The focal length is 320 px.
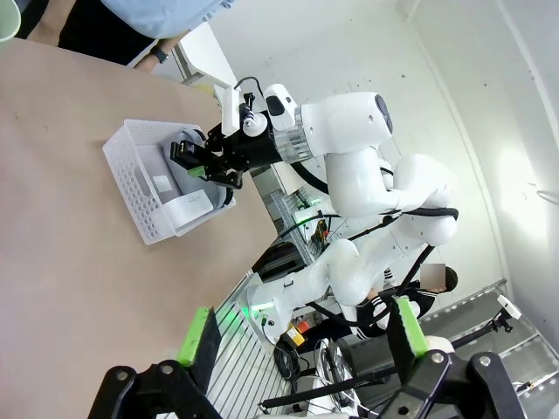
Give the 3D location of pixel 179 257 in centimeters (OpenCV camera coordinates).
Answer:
(-19.3, 8.4, 58.3)

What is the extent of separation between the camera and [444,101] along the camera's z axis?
2909mm

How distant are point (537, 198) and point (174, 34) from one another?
2.828 m

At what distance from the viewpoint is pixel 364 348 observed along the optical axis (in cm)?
308.3

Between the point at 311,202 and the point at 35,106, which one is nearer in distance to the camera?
the point at 35,106

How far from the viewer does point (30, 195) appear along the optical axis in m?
0.321

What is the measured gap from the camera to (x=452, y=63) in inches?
97.88

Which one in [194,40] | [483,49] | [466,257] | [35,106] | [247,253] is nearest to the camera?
[35,106]

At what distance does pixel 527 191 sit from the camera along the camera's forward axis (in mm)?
2185

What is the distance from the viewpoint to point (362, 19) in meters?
2.909

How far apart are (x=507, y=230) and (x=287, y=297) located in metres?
3.012

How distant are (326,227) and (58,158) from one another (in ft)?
6.844

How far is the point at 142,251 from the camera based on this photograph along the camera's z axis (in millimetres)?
495

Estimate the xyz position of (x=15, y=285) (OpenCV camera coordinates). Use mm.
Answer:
(-299, 81, 260)

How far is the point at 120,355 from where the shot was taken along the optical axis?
0.360 meters

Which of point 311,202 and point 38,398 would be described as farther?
point 311,202

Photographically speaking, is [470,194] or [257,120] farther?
[470,194]

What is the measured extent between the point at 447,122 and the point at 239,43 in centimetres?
233.2

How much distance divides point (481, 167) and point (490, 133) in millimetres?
531

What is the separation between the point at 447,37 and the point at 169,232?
3.039 m

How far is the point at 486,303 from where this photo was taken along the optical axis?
3.100m

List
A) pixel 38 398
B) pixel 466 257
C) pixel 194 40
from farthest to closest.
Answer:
pixel 466 257, pixel 194 40, pixel 38 398

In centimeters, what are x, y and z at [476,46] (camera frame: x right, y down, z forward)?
(162.7, -139.1, 200.7)
